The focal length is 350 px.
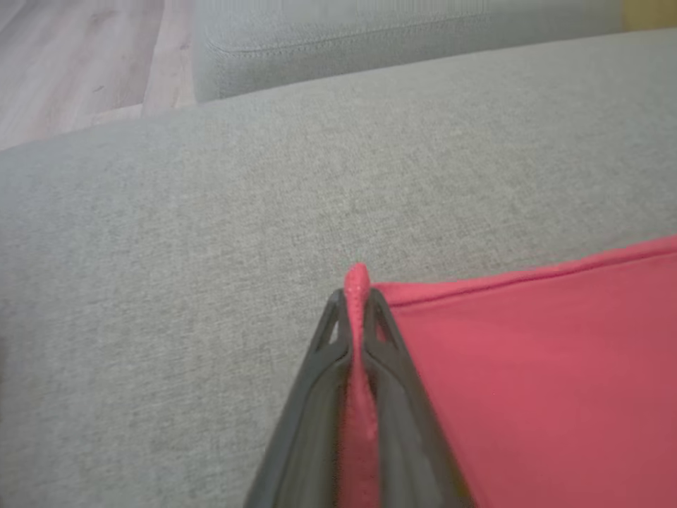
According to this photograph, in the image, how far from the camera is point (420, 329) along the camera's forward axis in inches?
4.42

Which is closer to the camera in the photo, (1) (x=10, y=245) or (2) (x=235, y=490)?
(2) (x=235, y=490)

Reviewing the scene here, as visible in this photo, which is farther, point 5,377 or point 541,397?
point 5,377

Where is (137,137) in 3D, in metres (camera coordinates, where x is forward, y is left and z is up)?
(0.225, 0.127, 0.074)

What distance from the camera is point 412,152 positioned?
0.575 ft

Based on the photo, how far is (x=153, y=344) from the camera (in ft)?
0.410

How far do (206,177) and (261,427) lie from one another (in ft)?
0.424

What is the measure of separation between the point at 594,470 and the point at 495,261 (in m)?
0.072

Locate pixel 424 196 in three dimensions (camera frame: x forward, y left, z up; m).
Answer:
(0.154, -0.039, 0.026)

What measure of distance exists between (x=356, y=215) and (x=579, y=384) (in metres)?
0.101

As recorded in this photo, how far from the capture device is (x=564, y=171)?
0.507 feet

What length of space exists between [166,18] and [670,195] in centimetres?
172.0

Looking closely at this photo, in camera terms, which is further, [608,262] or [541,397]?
[608,262]

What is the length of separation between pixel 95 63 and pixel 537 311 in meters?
1.541

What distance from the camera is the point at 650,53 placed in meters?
0.226

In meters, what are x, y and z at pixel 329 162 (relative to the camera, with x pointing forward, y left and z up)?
(0.178, 0.004, 0.046)

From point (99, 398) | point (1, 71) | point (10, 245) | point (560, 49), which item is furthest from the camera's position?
point (1, 71)

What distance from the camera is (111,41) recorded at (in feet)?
4.208

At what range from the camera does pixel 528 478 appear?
8.3cm

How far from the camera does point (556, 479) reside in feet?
0.270

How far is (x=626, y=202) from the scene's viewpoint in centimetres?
13.9

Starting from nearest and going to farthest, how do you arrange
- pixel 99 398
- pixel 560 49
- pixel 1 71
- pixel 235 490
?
pixel 235 490
pixel 99 398
pixel 560 49
pixel 1 71
